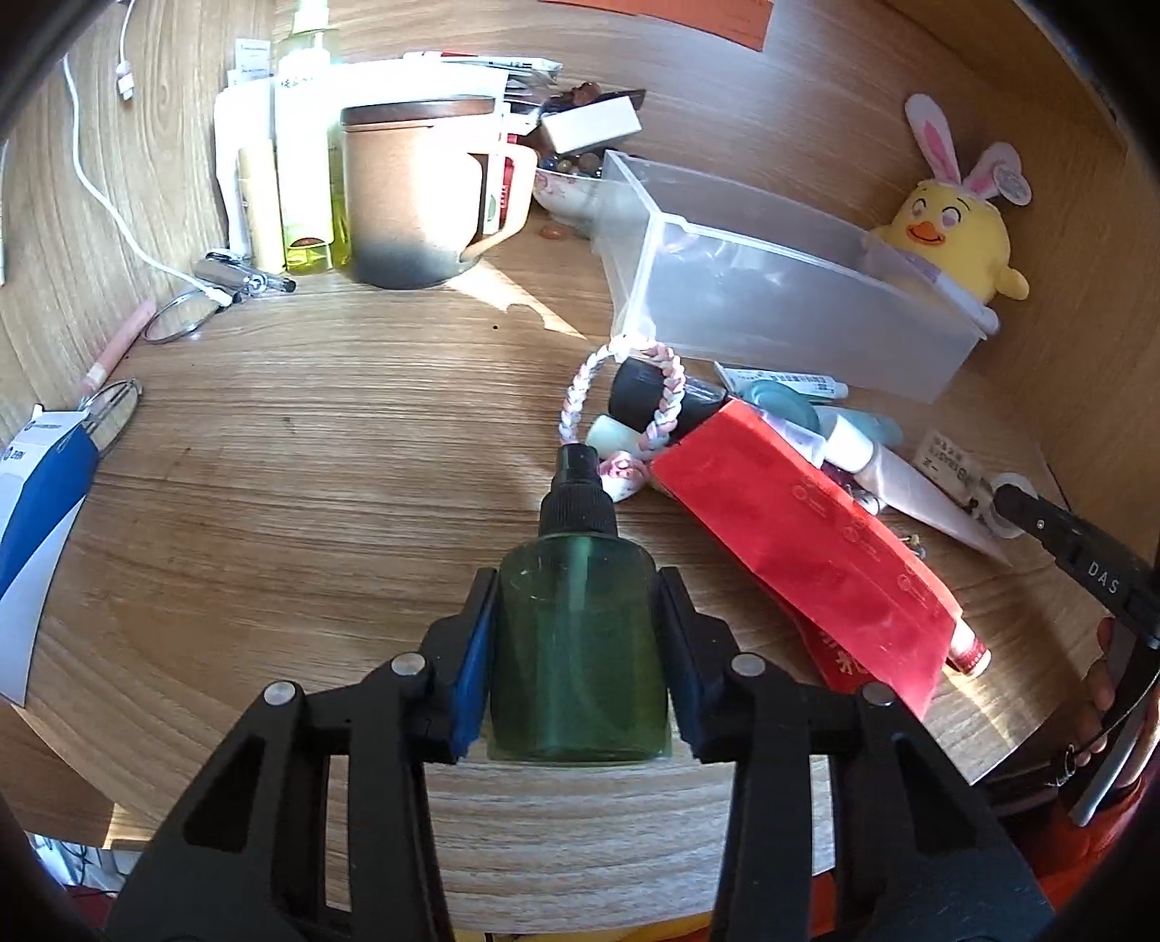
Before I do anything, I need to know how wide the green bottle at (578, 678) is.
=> About 0.035 m
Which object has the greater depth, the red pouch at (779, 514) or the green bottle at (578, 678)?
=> The red pouch
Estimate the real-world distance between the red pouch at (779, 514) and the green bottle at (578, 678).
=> About 0.086 m
